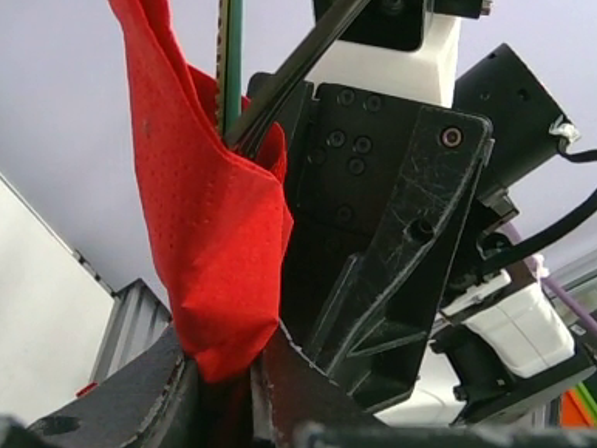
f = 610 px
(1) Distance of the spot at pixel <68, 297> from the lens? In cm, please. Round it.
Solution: I'd say 63 cm.
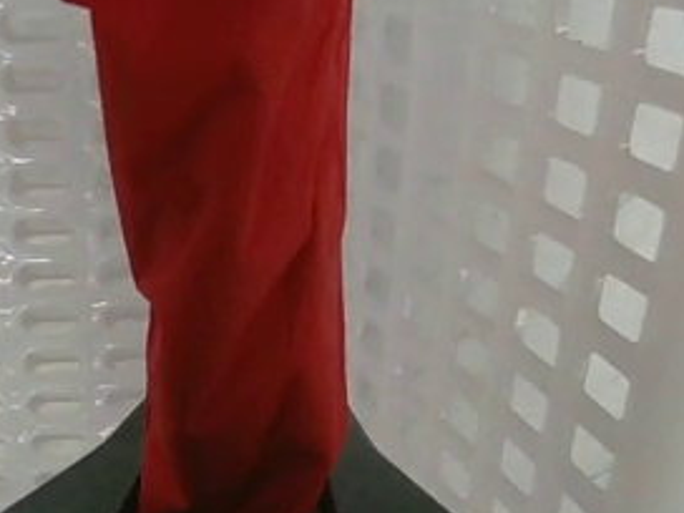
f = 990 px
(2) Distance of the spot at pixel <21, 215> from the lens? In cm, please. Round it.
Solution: I'd say 19 cm.
